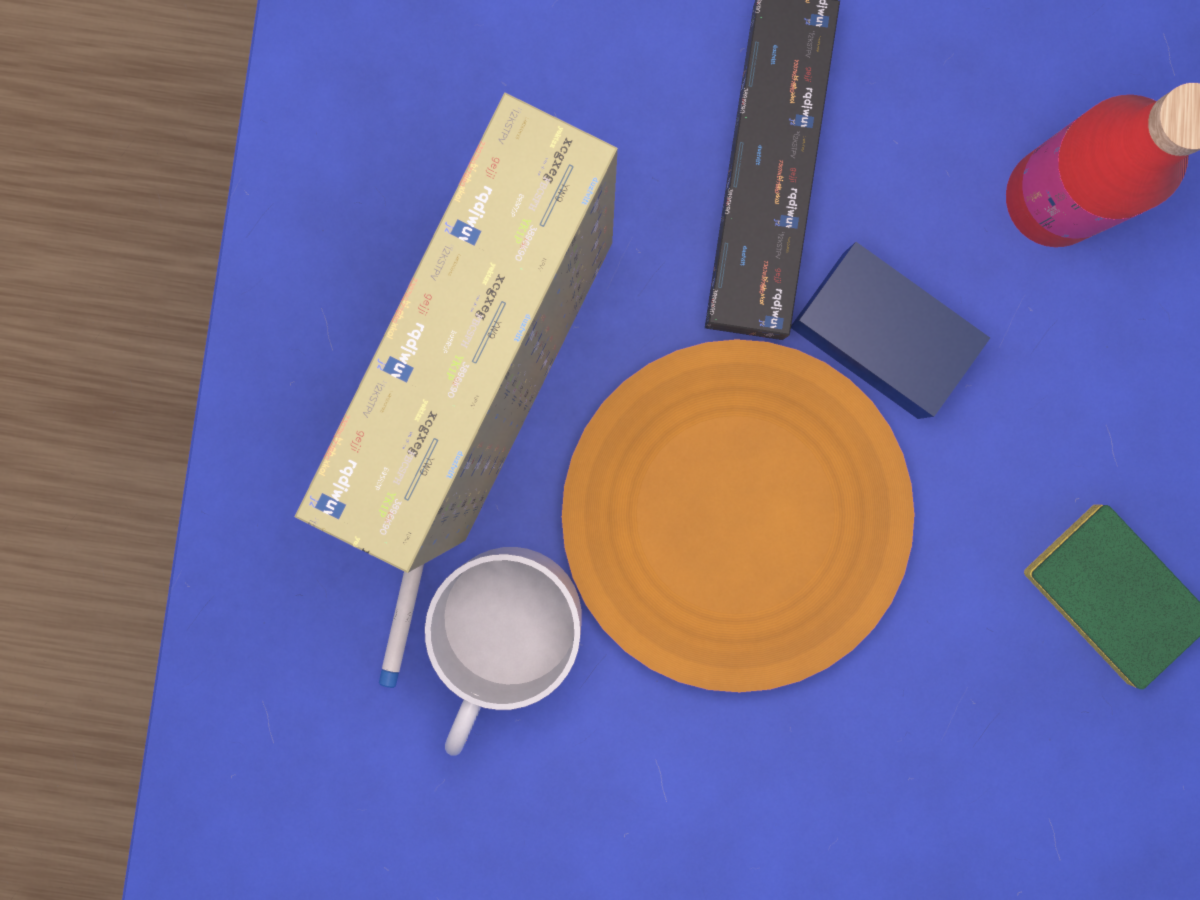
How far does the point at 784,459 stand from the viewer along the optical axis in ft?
3.272

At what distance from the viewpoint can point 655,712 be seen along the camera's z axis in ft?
3.281

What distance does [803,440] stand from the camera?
99.7cm

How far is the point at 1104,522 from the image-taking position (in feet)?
3.204

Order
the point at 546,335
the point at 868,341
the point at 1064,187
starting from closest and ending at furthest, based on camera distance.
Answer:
the point at 546,335 → the point at 1064,187 → the point at 868,341

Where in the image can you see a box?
[469,341]

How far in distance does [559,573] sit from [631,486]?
0.076 metres

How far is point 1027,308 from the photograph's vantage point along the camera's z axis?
39.46 inches

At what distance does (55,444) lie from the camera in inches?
76.62

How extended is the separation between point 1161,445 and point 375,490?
0.519 meters

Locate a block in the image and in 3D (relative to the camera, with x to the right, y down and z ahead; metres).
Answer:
(890,332), at (0.162, -0.066, 0.953)

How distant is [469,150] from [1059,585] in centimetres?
42.5

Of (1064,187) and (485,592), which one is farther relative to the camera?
(485,592)

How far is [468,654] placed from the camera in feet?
3.269

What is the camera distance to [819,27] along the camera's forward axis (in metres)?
0.964

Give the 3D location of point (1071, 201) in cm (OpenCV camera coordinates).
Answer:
(24.6, -13.0, 89.1)

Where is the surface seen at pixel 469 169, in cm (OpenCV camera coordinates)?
(-5.4, -11.5, 70.0)

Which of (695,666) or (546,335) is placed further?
(695,666)

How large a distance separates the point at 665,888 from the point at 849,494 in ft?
0.835
